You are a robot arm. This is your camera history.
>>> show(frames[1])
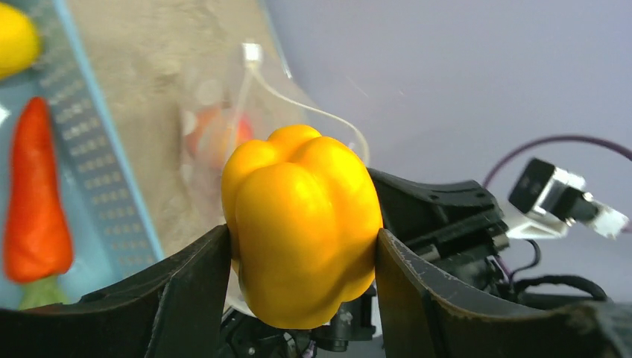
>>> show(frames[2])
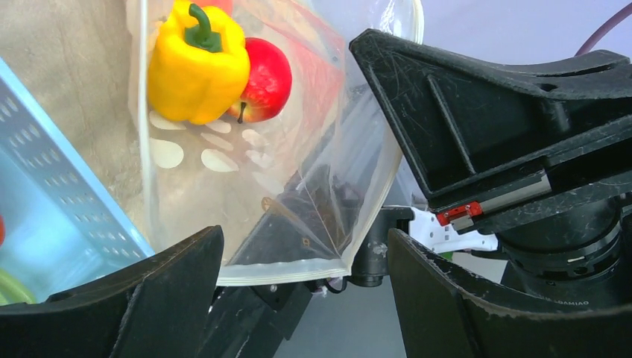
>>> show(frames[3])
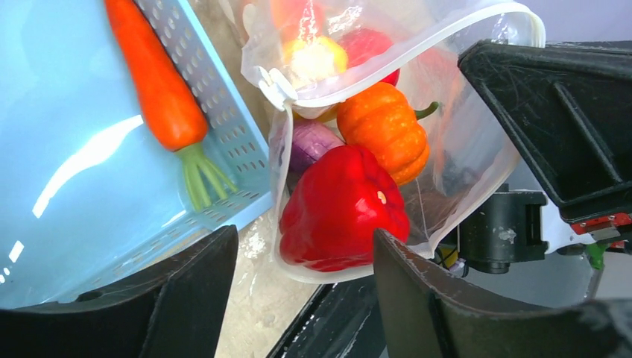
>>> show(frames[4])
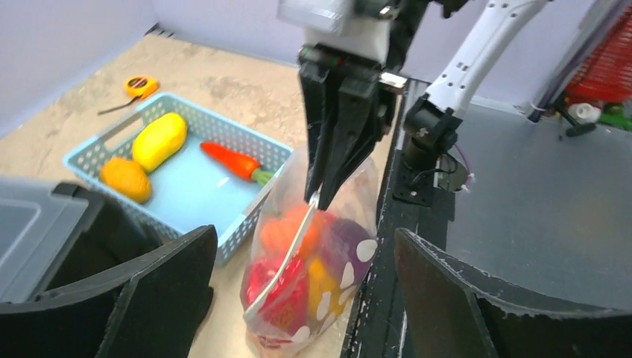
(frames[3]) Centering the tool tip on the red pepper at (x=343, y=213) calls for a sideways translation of 20 mm to the right.
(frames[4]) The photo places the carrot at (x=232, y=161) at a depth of 569 mm.
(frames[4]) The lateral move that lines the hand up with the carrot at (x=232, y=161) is 147 mm to the left.
